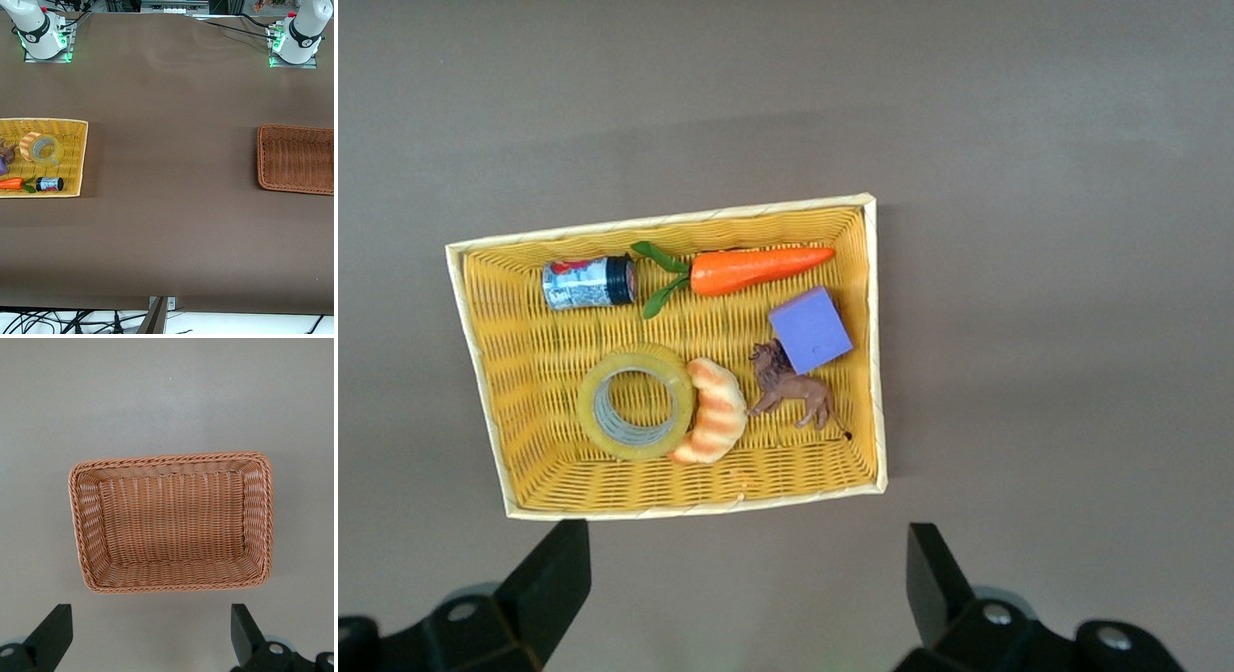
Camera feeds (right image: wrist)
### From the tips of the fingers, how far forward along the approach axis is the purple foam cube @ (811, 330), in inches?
The purple foam cube @ (811, 330): 13.7 inches.

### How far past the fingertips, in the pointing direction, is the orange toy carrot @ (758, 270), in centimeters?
Still 37.4 centimeters.

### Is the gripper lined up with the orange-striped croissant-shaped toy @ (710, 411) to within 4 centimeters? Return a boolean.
false

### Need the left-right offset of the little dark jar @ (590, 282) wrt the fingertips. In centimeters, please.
My estimate is 17.2 centimeters to the left.

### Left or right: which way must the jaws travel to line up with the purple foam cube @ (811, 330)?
I'd say right.

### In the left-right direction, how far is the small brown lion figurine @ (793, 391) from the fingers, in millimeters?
That's 19 millimeters to the right.

